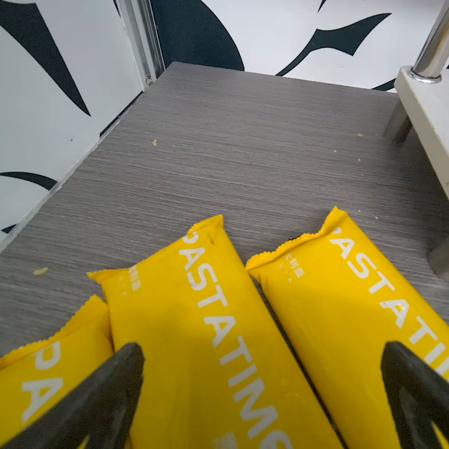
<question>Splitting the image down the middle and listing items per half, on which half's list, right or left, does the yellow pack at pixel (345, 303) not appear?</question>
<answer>Left.</answer>
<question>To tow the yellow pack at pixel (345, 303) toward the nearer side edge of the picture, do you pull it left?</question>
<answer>No.</answer>
